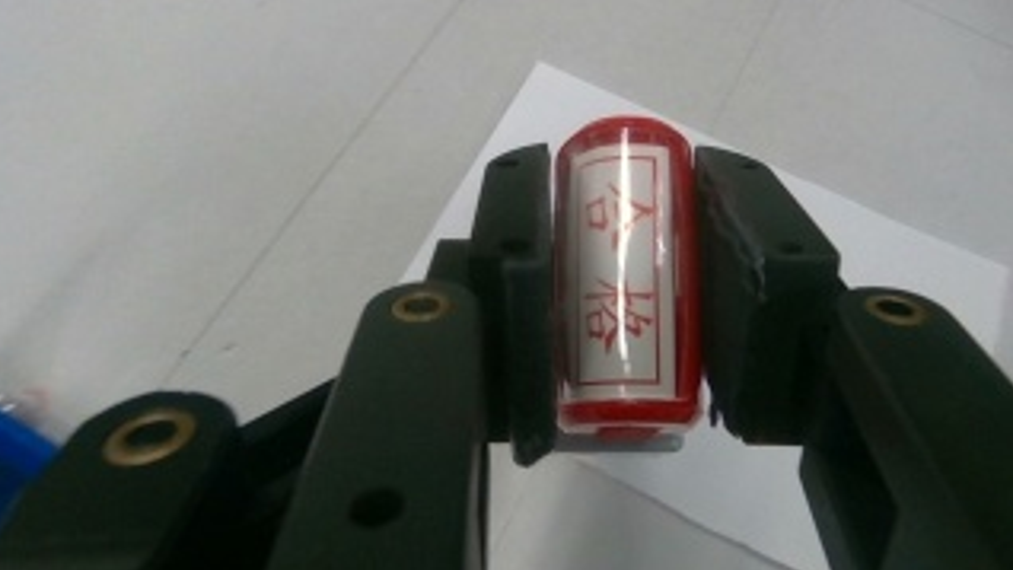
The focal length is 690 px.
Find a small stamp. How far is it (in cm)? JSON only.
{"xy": [625, 285], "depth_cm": 10.0}
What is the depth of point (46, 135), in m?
0.196
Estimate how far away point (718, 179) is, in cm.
10.1
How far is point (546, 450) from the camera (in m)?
0.093
